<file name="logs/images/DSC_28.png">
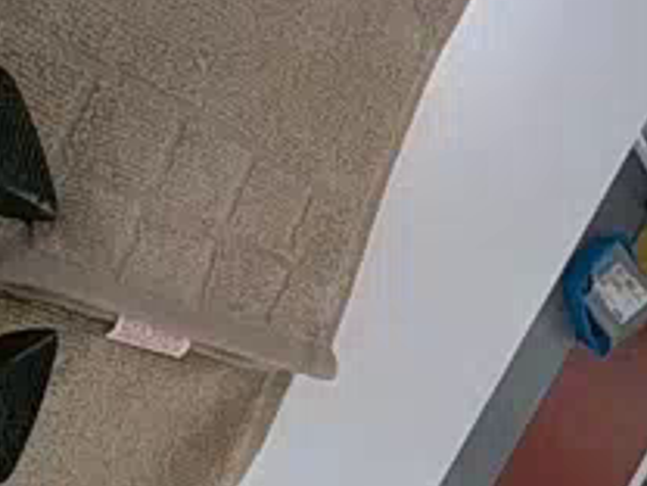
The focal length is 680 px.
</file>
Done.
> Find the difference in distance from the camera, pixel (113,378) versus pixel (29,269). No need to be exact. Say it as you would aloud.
three centimetres
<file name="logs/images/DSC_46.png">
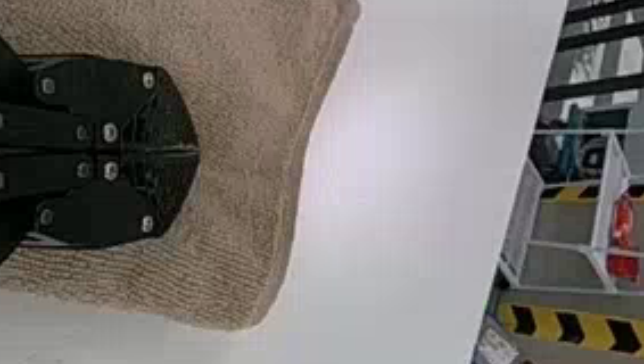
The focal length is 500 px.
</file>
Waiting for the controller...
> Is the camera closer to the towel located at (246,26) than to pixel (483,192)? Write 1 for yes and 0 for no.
1
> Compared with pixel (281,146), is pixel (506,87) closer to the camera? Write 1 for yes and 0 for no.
0
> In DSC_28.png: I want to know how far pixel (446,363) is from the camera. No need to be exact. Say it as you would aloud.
thirty-four centimetres
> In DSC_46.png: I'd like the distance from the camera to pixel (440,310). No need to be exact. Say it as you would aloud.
thirty-seven centimetres
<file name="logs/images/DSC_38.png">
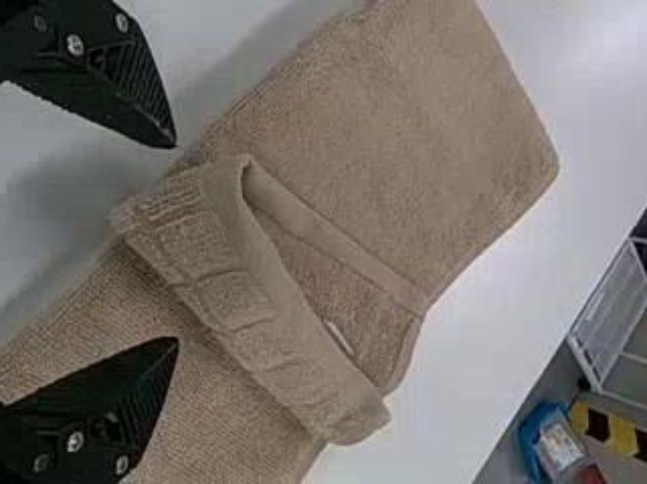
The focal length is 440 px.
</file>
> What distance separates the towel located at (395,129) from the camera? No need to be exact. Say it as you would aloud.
twenty-four centimetres
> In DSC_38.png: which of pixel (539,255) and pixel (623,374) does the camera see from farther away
pixel (623,374)
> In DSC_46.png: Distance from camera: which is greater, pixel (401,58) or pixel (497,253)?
pixel (497,253)
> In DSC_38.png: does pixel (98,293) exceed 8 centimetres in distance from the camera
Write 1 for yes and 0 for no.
1
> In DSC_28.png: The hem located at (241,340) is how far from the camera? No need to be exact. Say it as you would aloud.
twenty-four centimetres
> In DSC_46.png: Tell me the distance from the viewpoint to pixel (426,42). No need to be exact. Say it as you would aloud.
thirty-seven centimetres
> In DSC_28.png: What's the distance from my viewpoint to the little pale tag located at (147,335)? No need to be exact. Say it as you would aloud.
twenty-two centimetres
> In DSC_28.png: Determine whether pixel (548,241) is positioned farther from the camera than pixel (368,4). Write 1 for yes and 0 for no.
1
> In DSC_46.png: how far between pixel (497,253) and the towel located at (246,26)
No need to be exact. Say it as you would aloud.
thirty-one centimetres
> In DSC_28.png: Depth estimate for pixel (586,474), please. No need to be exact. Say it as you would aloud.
two hundred twenty-seven centimetres
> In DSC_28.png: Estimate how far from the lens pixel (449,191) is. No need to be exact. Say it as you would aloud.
thirty-one centimetres
